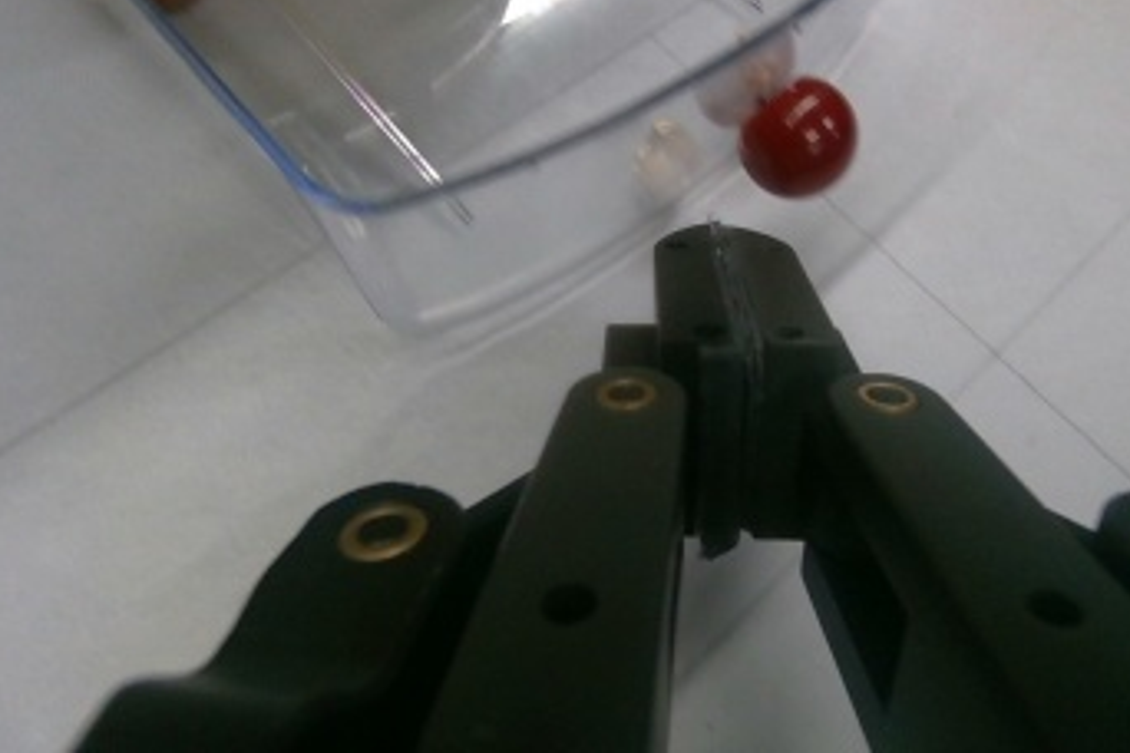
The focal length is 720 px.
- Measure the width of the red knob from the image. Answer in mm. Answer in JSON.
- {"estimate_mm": 17}
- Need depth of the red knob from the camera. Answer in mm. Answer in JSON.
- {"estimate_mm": 100}
